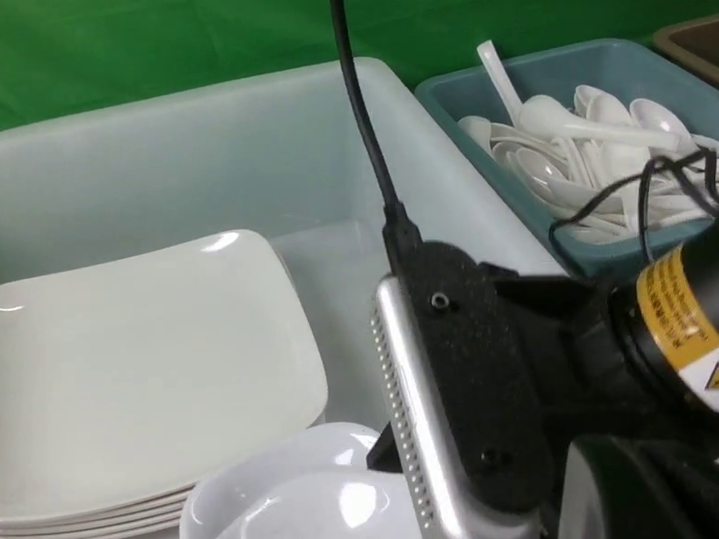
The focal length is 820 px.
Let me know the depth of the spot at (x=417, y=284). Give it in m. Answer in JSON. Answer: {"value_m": 0.224}
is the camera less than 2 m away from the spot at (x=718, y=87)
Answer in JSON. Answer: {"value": true}
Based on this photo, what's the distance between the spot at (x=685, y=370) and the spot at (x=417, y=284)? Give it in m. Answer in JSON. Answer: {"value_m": 0.073}
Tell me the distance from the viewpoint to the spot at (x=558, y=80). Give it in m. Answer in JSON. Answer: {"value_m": 0.815}
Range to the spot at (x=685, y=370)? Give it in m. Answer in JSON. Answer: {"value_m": 0.219}
